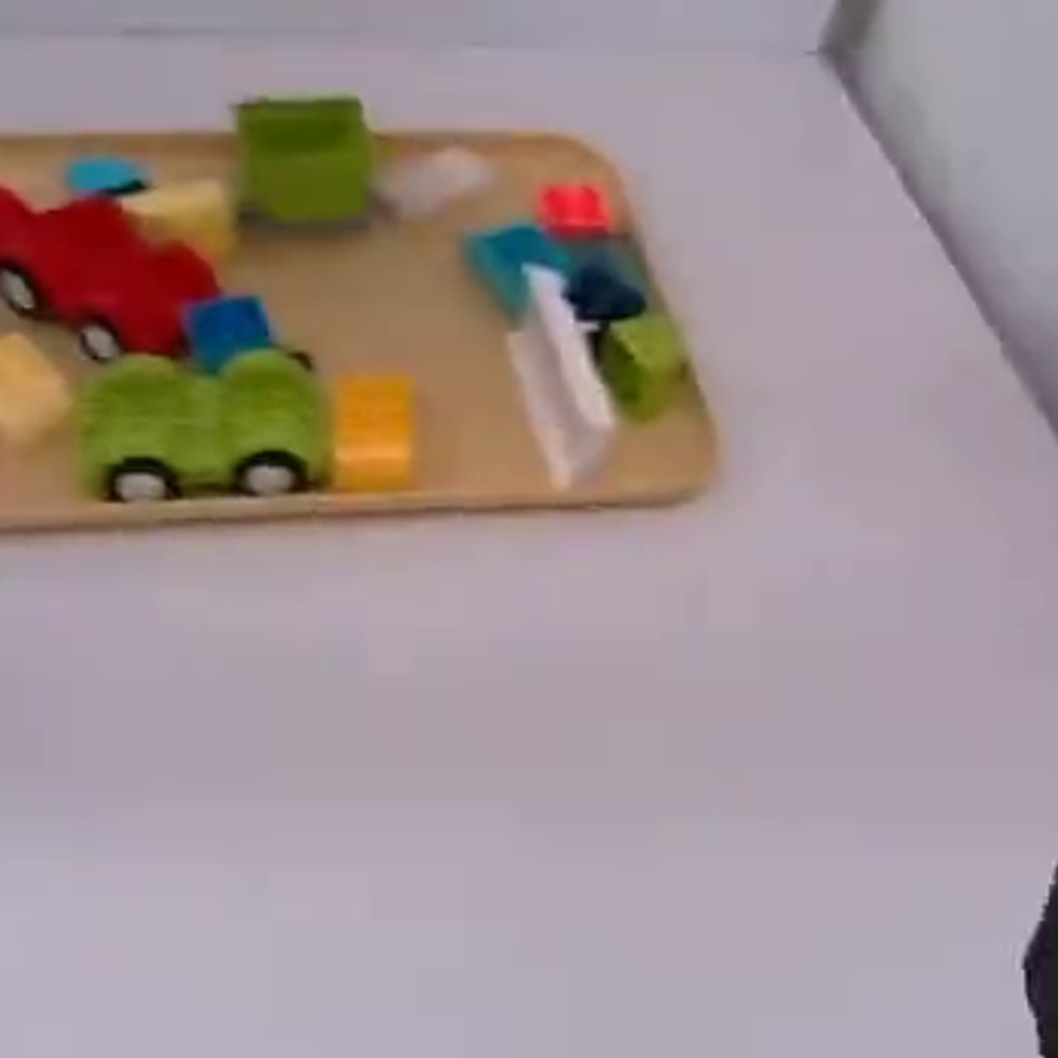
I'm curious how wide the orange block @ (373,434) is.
The width of the orange block @ (373,434) is 3.3 cm.
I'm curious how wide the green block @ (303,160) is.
The width of the green block @ (303,160) is 6.4 cm.
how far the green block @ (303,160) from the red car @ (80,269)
A straight line from the green block @ (303,160) to the red car would be 12.2 cm long.
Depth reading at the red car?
Along the camera's viewing axis, the red car is 51.1 cm out.
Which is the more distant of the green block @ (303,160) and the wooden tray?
Comparing the green block @ (303,160) with the wooden tray, the object at greater depth is the green block.
